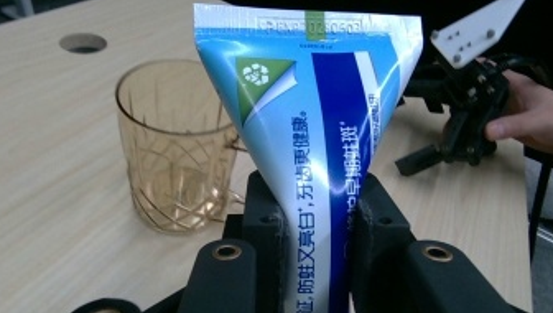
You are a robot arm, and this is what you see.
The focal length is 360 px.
The range from the camera to the blue-and-white tube at (x=325, y=180) is 8.4 cm.
Measured point to point, point (x=371, y=119) and the blue-and-white tube at (x=325, y=180) are 1.9 cm apart.
Of point (x=371, y=119) and point (x=218, y=183), the more remote from the camera is point (x=218, y=183).
Measured in 3D, the distance from point (x=218, y=183) to point (x=66, y=302) is 11.6 cm.
Point (x=381, y=106) lies at a distance from point (x=78, y=89) of about 35.2 cm.
Point (x=78, y=89) is at a depth of 35.7 cm.
From point (x=476, y=172) to point (x=382, y=261) it is 37.9 cm.
